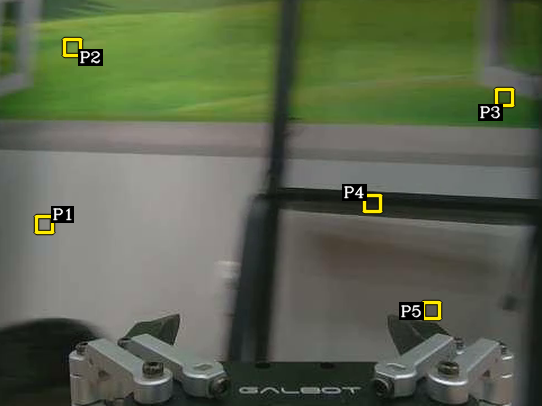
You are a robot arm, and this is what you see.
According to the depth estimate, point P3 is 0.97 metres from the camera.
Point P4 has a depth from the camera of 0.72 metres.
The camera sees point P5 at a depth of 0.96 metres.
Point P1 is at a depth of 1.19 metres.
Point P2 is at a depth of 1.22 metres.
